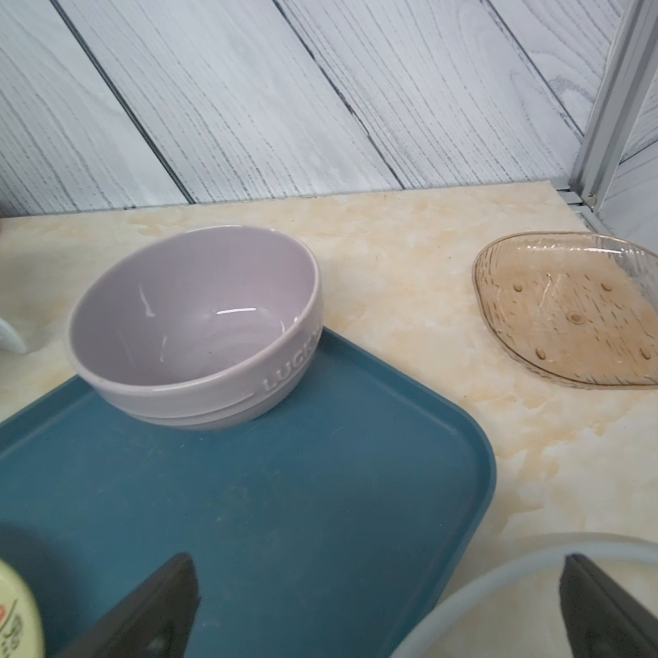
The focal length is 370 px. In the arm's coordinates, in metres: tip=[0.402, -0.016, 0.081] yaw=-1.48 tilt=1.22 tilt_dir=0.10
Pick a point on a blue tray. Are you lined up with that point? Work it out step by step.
Blue tray: at (258, 485)
Going straight down, the gripper lands at: (386, 607)
Error right in the picture ≈ -0.060 m
Error up in the picture ≈ 0.045 m
Picture right, in the arm's axes = (cos(yaw), sin(yaw)) = (cos(-1.48), sin(-1.48)) = (0.091, -0.996)
Picture up, in the arm's axes = (-sin(yaw), cos(yaw)) = (0.996, 0.091)
Move = error right × picture right + error up × picture up = -0.060 × (0.091, -0.996) + 0.045 × (0.996, 0.091) = (0.039, 0.064) m
Goal = tip + move = (0.402, -0.016) + (0.039, 0.064) = (0.441, 0.048) m
Length of the move = √(0.039² + 0.064²) = 0.075 m
Lined up (within 0.02 m)? 0.075 ≥ 0.02, so no
